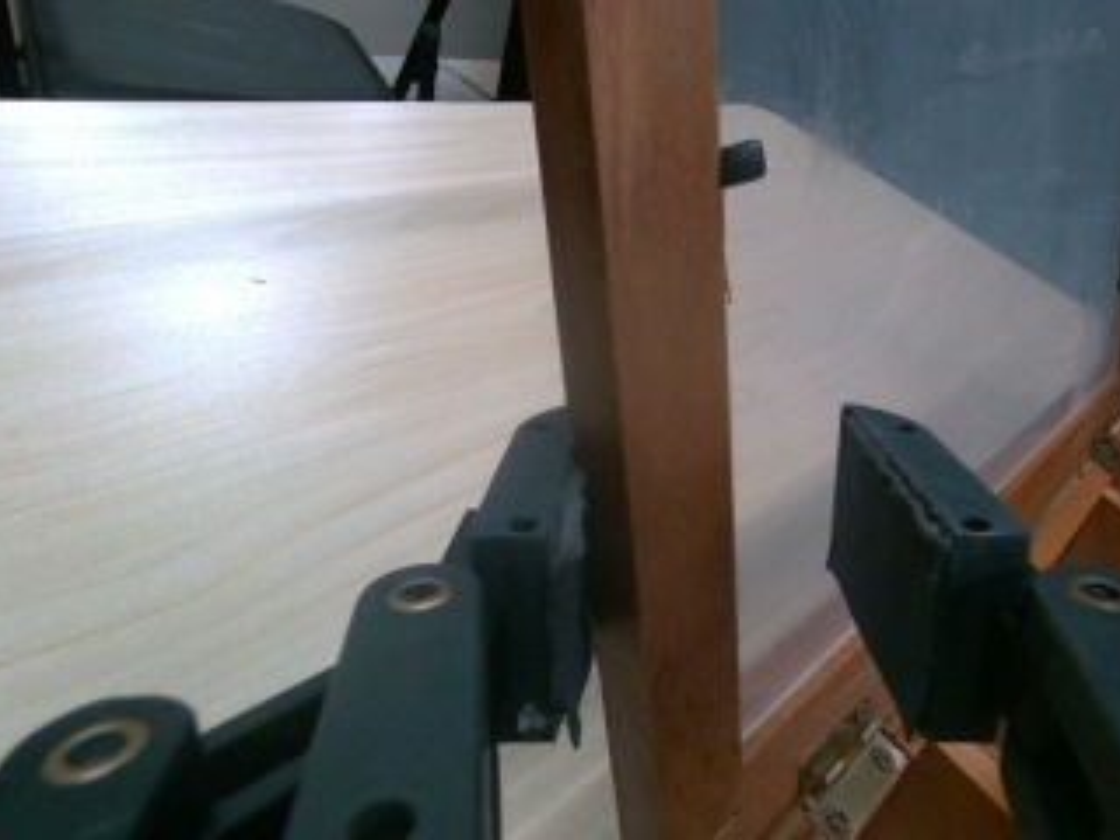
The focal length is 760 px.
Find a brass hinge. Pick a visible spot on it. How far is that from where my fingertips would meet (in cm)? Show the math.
Where the fingertips would meet: pixel (709, 470), depth ≈ 11.4 cm
Brass hinge: pixel (859, 761), depth ≈ 12.1 cm
Forward = object depth - fingertip depth = 12.1 - 11.4 = 0.7 cm
Right of the fingertips ≈ 2.5 cm
Down from the fingertips ≈ 4.7 cm
Total distance = √(forward² + right² + down²) = √(0.7² + 2.5² + 4.7²) = 5.4 cm
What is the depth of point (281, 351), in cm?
23.5
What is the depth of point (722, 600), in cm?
8.9
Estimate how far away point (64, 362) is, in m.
0.20
